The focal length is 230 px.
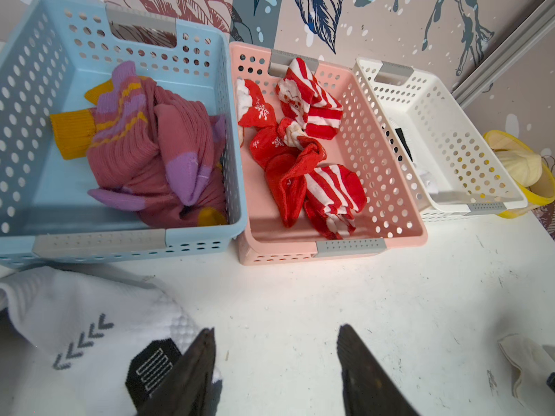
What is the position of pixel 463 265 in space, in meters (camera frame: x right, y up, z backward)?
(0.296, -0.086, -0.380)

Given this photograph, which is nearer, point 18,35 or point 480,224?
point 18,35

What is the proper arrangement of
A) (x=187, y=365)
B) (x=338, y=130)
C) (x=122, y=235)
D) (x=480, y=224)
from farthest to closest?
1. (x=480, y=224)
2. (x=338, y=130)
3. (x=122, y=235)
4. (x=187, y=365)

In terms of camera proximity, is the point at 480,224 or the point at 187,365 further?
the point at 480,224

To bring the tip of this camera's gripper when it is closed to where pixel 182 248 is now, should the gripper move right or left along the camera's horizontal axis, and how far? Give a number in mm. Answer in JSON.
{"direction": "left", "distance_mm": 92}

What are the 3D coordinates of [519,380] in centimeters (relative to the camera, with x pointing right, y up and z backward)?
(31.6, -21.0, -31.5)

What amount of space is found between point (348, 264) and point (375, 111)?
0.763 feet

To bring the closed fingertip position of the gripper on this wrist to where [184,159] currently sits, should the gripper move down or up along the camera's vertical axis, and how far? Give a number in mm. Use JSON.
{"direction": "up", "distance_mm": 92}

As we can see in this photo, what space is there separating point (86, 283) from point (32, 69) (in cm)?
22.1

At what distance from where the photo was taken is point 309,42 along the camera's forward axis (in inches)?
18.39

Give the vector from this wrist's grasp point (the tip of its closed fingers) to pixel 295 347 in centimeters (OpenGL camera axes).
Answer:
(2.0, -8.9, -15.3)

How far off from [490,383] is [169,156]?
1.487 feet

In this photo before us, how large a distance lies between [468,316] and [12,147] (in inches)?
22.23

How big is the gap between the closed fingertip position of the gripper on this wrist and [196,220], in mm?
152

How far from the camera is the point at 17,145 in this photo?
217 mm

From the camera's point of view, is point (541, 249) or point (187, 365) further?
point (541, 249)

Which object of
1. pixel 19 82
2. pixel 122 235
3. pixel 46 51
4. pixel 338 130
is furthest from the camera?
pixel 338 130

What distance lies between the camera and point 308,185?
0.310 m

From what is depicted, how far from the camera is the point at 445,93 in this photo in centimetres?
46.7

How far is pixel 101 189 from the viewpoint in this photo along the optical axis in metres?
0.215

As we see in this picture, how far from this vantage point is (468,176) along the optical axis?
435 mm

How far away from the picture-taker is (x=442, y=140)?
0.474m

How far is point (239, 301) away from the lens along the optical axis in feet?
0.831

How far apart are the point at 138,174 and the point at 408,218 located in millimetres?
315

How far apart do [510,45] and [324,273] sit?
0.718 meters

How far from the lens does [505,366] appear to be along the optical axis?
31.9cm

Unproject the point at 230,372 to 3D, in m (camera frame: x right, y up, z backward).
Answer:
(-0.045, -0.145, -0.222)
